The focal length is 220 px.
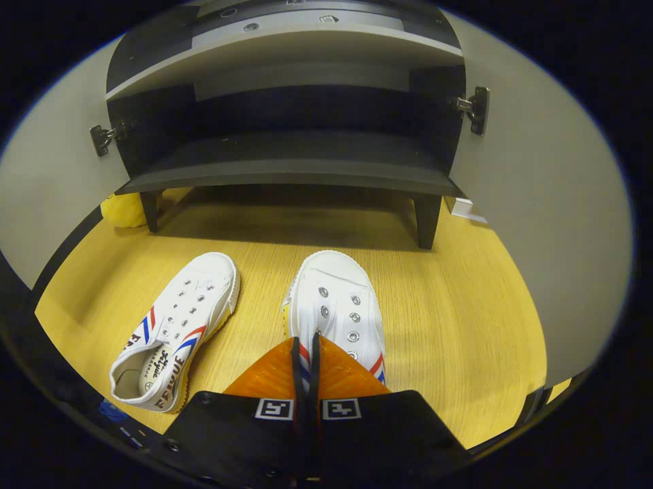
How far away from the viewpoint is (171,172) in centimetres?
22.5

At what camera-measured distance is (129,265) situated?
24.2 centimetres

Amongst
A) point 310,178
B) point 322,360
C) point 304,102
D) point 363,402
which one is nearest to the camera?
point 363,402

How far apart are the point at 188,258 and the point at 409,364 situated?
31.7 cm

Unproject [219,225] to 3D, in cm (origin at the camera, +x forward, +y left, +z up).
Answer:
(31.9, 17.2, 3.7)

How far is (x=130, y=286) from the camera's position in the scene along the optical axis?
0.705ft

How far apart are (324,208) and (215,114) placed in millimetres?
344

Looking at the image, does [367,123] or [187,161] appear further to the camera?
[367,123]

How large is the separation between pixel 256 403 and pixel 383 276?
222mm

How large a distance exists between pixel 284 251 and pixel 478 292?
277mm

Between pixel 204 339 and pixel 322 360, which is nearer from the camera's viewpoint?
pixel 322 360

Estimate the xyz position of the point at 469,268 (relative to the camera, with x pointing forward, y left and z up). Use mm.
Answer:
(271, -213, -38)

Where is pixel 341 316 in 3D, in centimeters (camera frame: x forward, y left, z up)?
(15.5, -1.2, -6.1)

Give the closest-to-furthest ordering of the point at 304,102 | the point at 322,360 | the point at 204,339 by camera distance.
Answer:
1. the point at 322,360
2. the point at 204,339
3. the point at 304,102

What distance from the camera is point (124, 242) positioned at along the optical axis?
0.916ft

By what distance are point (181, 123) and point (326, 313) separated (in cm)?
47.6

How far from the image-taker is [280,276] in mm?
252

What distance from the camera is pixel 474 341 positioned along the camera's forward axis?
0.607 feet

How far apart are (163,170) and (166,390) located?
0.313 m

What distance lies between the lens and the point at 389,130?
0.372 m

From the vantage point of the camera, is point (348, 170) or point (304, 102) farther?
point (304, 102)

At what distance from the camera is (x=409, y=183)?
0.201 meters

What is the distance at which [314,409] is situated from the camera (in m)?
0.063
